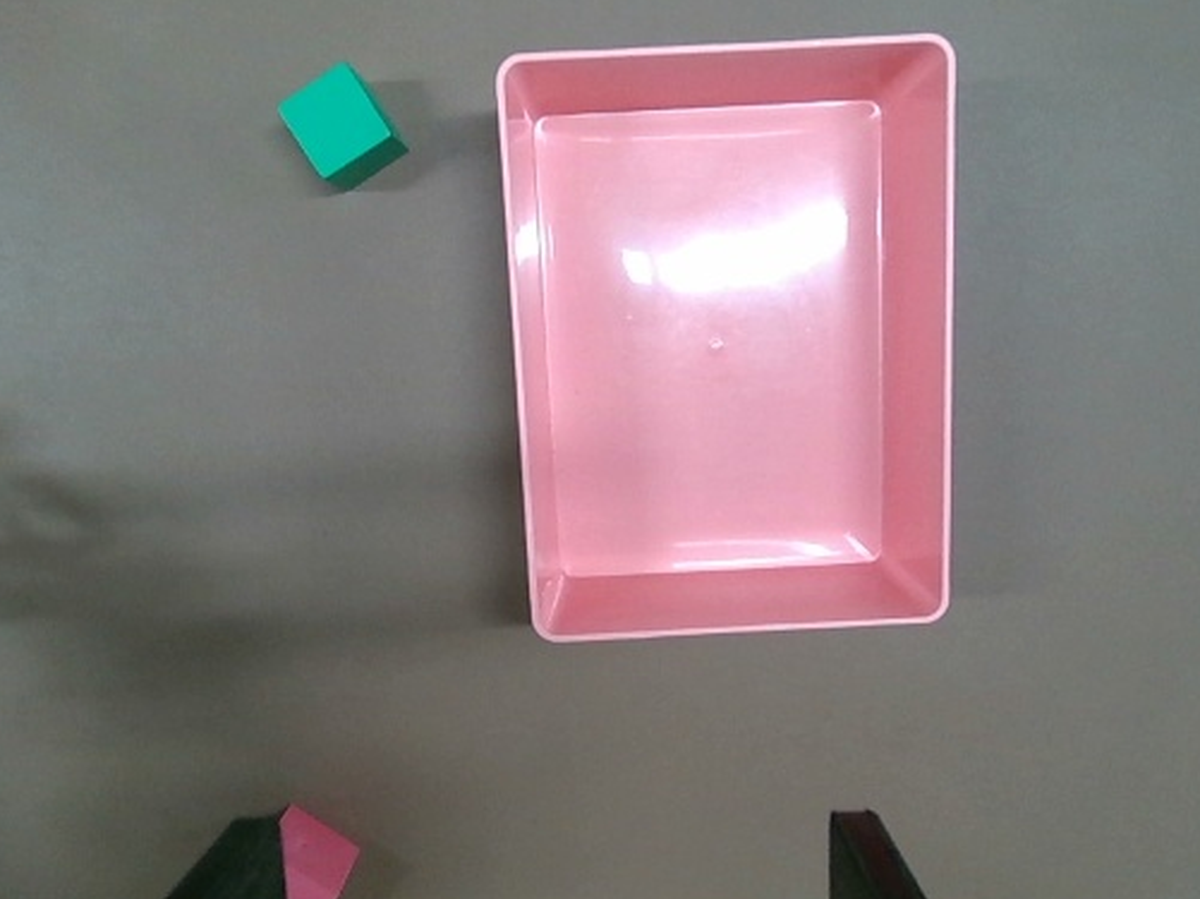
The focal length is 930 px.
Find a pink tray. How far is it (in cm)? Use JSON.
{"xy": [734, 209], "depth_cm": 58.9}
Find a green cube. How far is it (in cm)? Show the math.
Position in the image: (334, 113)
Opposite edges: (310, 81), (372, 175)
Apparent size = √((372 - 310)² + (175 - 81)²) = 113 px
Physical size ≈ 6.2 cm
Distance from the camera = focal length · physical size / apparent size = 930 · 6.2 / 113 = 51.0 cm
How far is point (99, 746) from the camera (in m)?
0.65
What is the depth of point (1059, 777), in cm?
66.2
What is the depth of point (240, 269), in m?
0.59
